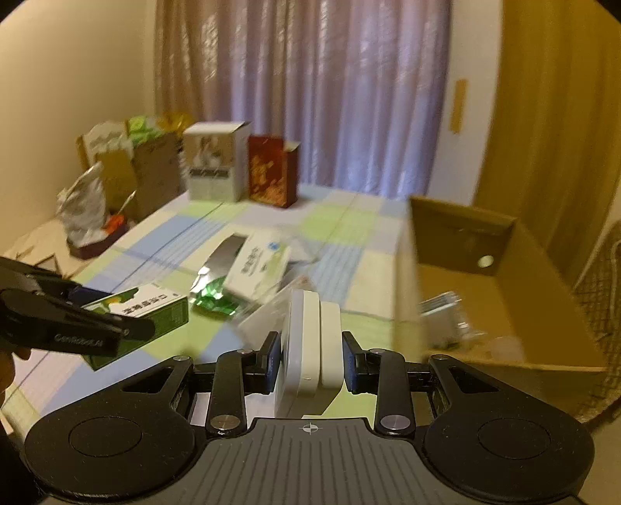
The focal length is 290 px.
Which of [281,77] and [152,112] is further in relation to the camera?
[152,112]

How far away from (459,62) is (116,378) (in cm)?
142.3

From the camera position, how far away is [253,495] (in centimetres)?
3.8

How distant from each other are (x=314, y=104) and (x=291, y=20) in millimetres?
524

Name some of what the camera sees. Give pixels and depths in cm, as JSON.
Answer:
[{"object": "white square case", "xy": [311, 350], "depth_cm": 11.7}]

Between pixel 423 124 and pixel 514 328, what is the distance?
1.276 meters

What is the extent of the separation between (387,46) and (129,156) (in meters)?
1.347

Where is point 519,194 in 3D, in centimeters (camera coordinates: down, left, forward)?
(-20.9, -57.8, 63.4)

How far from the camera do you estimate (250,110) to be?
144.4cm

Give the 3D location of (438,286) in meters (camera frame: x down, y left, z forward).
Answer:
(0.028, -0.220, 0.464)

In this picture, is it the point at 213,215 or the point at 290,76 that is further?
the point at 290,76

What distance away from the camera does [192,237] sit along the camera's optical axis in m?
0.552

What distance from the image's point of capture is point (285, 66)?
1.276m

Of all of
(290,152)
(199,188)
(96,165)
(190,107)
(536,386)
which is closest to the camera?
(536,386)

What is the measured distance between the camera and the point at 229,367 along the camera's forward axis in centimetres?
8.5

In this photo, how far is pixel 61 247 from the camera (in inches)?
37.89

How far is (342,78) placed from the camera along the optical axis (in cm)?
130.0

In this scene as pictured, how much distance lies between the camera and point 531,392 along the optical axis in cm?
18.6
